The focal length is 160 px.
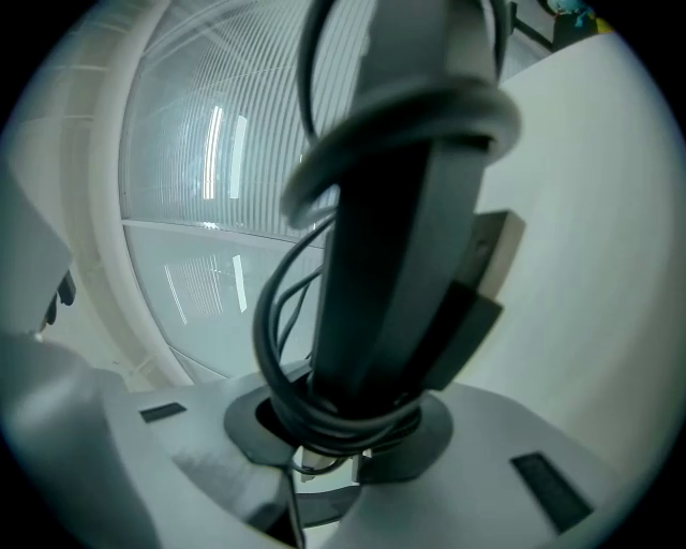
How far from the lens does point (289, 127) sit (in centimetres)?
32.3

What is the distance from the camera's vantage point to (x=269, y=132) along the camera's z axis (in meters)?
0.329

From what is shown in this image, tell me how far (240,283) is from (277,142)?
48.4cm

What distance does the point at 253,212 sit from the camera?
43.5cm

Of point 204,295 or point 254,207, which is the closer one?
point 254,207

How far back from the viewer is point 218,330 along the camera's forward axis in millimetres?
682

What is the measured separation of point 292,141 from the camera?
34.0 centimetres

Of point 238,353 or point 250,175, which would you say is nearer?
point 250,175

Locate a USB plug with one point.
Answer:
(488, 252)

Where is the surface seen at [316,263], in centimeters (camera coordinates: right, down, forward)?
(-8.1, -3.3, 48.2)

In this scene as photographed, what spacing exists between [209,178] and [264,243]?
0.304 meters

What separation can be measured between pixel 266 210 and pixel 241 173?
0.461 ft

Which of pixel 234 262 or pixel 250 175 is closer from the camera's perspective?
pixel 250 175

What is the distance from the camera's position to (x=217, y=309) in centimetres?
61.9

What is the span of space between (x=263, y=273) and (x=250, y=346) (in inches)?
17.28

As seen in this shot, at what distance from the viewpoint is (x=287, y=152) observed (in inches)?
13.99

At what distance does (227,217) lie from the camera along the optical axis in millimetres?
445

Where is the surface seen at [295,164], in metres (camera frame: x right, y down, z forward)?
(-0.127, -0.289, 0.370)
